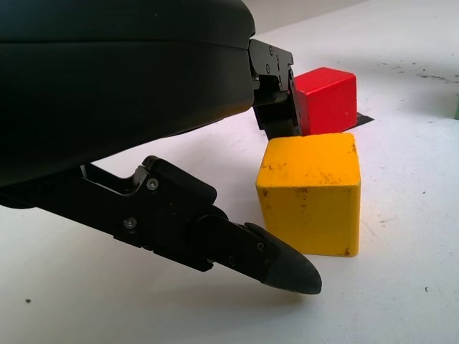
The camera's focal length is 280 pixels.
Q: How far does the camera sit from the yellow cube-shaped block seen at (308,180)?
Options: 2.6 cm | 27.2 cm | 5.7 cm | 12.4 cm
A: 12.4 cm
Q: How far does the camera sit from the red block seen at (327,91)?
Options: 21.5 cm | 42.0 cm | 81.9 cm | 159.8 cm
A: 21.5 cm
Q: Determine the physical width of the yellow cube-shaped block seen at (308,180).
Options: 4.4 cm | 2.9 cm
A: 4.4 cm
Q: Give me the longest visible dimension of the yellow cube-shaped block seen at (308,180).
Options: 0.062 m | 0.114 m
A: 0.062 m
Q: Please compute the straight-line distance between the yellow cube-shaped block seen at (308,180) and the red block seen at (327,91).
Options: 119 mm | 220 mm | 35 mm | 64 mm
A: 119 mm
